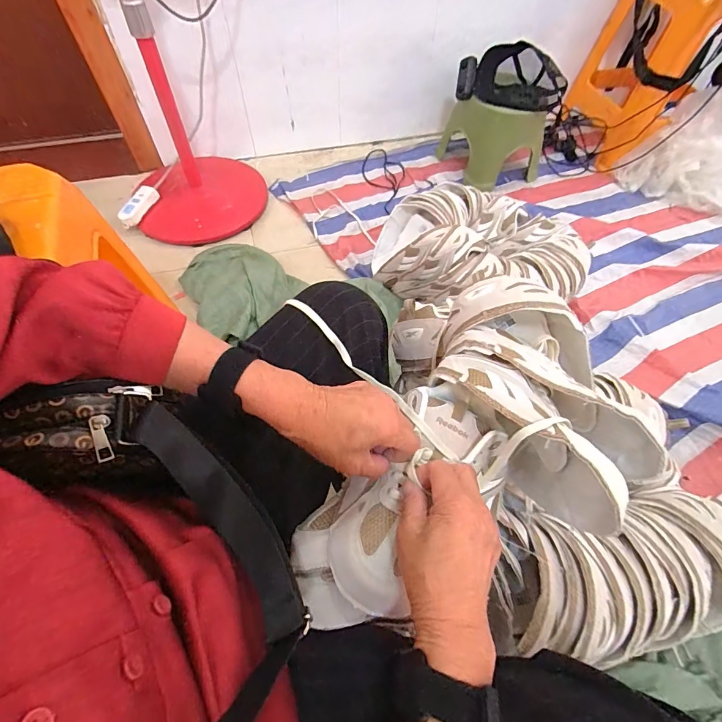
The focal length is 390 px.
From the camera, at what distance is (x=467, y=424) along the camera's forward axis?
1.307ft

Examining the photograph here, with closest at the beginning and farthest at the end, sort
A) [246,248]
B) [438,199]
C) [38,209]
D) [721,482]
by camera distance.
[38,209] < [721,482] < [438,199] < [246,248]

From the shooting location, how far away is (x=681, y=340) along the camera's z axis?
38.26 inches

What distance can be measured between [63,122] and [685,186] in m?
2.254

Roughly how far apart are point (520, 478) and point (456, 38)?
1.509 metres

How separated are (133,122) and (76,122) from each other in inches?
14.09

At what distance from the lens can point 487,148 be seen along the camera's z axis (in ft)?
4.091

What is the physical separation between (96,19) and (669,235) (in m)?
1.826

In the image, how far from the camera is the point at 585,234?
1.147 meters

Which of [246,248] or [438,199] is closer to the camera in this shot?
[438,199]

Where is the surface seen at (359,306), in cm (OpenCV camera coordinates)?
(-0.2, -6.6, 46.8)

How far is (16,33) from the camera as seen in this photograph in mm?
1226

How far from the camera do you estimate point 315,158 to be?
149.5 centimetres

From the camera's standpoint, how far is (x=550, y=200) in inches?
50.73

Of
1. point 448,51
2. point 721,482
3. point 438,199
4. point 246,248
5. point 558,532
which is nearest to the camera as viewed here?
point 558,532

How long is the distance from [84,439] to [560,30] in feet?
6.052

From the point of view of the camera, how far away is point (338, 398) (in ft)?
1.066

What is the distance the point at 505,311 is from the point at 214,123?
4.373ft

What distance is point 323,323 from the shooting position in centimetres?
44.0

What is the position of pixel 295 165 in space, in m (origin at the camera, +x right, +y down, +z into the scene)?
(-0.251, -0.747, 1.485)

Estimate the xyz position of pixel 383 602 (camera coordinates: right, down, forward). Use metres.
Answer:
(0.018, 0.199, 0.320)

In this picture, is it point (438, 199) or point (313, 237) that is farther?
point (313, 237)

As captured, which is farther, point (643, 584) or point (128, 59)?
point (128, 59)
